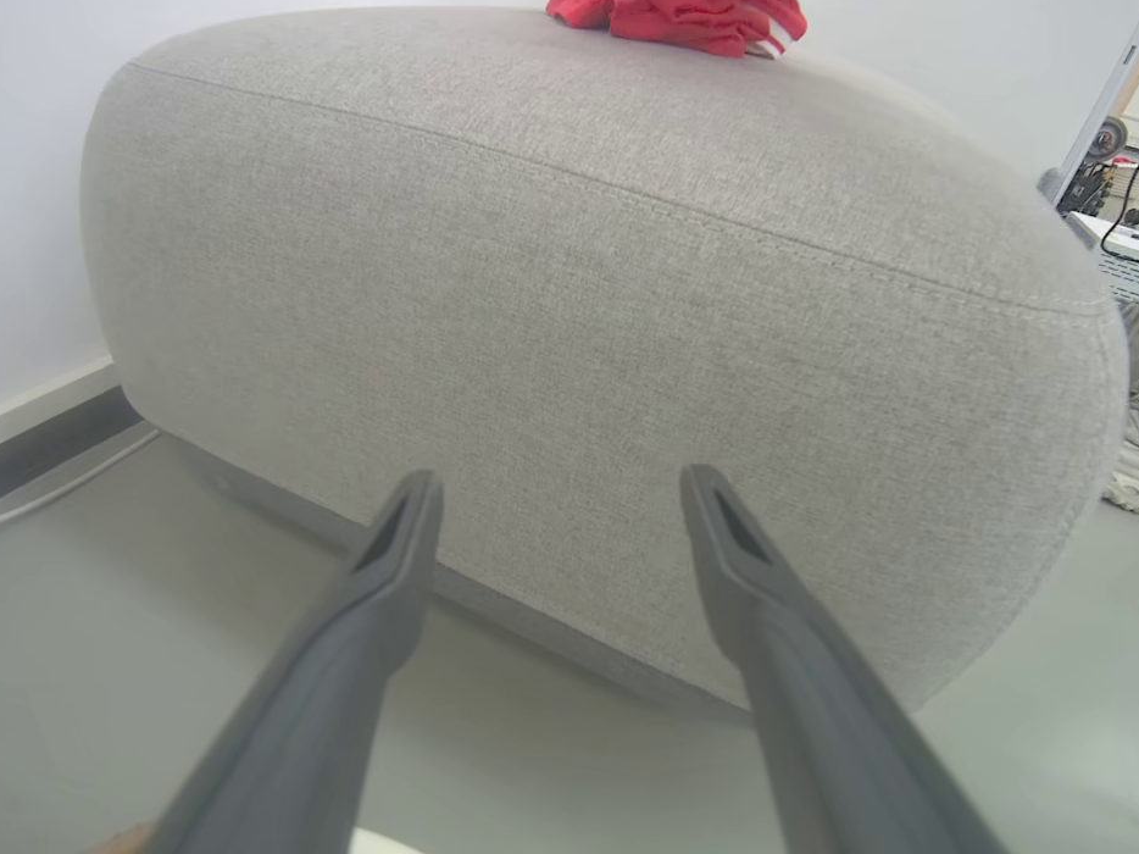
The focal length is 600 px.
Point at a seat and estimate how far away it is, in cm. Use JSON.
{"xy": [572, 279], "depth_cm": 23.8}
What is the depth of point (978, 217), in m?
0.223
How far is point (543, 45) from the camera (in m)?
0.301
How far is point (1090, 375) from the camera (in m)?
0.205
